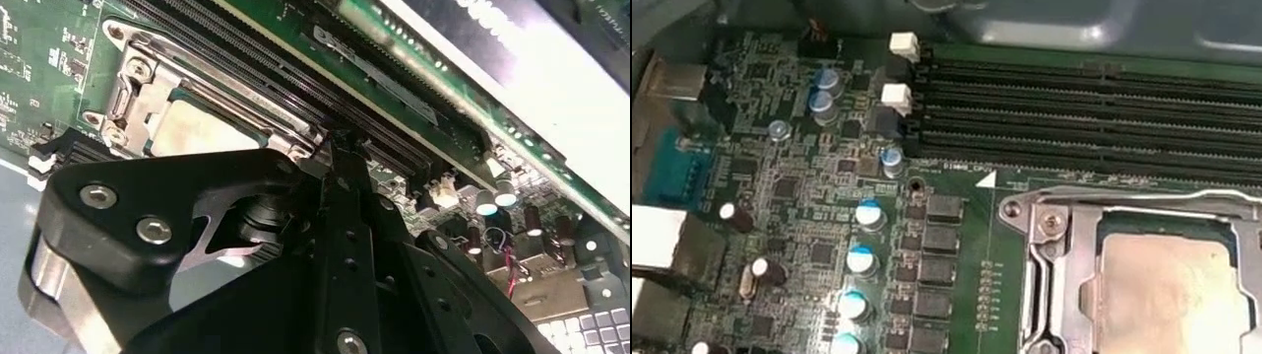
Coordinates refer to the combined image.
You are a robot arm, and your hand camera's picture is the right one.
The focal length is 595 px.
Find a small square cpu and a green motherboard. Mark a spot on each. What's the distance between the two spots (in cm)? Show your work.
Small square cpu: pixel (1167, 308), depth ≈ 17.1 cm
Green motherboard: pixel (949, 273), depth ≈ 18.1 cm
Gap in the image plane ≈ 6.4 cm
Depth gap = 18.1 - 17.1 = 1.0 cm
Total distance = √(gap in the image plane² + depth gap²) = √(6.4² + 1.0²) = 6.5 cm
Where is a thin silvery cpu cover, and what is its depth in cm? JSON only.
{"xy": [1075, 311], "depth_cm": 17.3}
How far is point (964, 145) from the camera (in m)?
0.196
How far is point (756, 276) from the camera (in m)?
0.175
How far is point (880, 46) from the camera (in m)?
0.215
